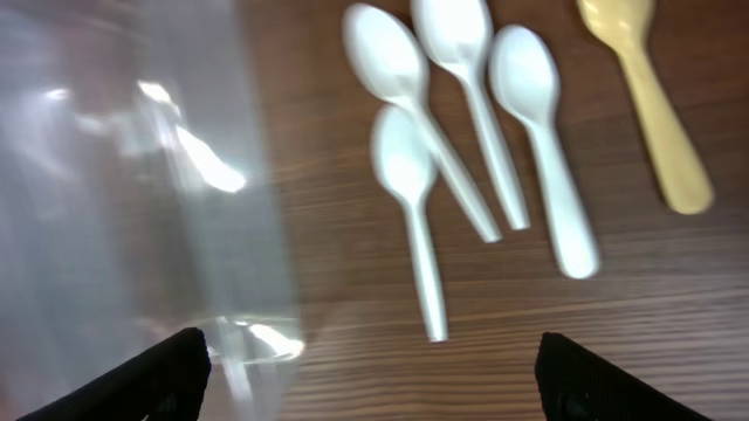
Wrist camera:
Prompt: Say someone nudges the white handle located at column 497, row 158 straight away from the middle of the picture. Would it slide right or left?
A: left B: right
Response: B

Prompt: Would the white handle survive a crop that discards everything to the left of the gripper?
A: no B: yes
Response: B

